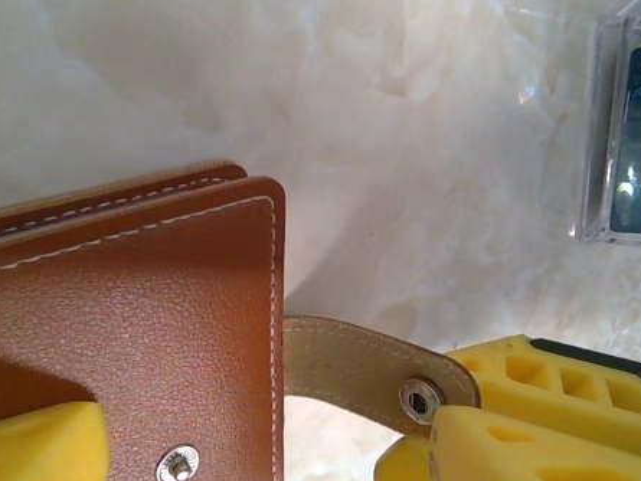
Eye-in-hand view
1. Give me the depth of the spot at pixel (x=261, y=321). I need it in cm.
10.8 centimetres
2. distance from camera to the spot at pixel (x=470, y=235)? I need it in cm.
19.4 centimetres
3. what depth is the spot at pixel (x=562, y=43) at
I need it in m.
0.198 metres
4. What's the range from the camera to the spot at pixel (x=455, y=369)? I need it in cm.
11.8 centimetres
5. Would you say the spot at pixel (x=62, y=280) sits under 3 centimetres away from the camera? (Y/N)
N
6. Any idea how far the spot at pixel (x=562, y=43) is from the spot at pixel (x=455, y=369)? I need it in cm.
13.4 centimetres
